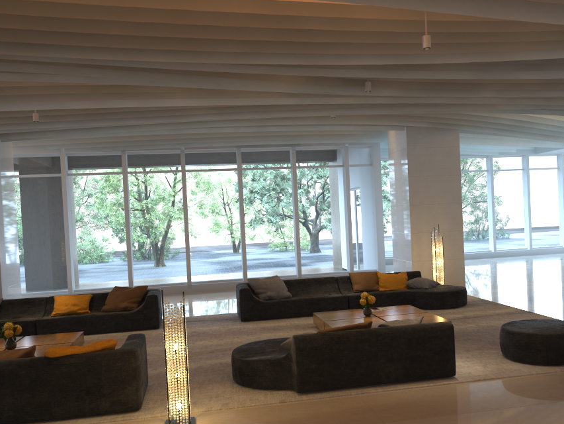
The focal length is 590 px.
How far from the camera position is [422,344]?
229 inches

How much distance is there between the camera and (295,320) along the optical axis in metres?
9.79

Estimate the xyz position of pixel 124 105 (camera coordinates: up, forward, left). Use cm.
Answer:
(158, 894, 234)

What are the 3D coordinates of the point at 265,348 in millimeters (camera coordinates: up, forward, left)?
(-1495, 6391, 180)

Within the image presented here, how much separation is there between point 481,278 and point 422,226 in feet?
8.58

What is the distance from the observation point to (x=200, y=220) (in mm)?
14749

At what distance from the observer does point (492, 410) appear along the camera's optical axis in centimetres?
494

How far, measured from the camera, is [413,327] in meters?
5.85

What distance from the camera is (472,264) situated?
17766mm

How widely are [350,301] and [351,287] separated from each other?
67cm

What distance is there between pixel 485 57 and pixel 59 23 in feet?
15.6

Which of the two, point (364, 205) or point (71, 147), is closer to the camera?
point (71, 147)

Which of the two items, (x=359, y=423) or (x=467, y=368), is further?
(x=467, y=368)

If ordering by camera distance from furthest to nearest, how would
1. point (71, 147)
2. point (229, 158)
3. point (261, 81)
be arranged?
point (229, 158) > point (71, 147) > point (261, 81)

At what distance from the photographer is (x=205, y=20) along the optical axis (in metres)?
6.10

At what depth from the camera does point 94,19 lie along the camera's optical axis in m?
6.00

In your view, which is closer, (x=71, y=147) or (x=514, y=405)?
(x=514, y=405)

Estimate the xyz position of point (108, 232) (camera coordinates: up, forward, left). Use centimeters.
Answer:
(-49, 1442, 420)

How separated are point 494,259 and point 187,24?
1574 centimetres

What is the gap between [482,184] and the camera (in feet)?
65.6

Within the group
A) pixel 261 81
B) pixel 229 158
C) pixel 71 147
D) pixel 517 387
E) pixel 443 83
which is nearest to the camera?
pixel 517 387

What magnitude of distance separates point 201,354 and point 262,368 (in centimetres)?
204

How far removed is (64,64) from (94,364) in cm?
348
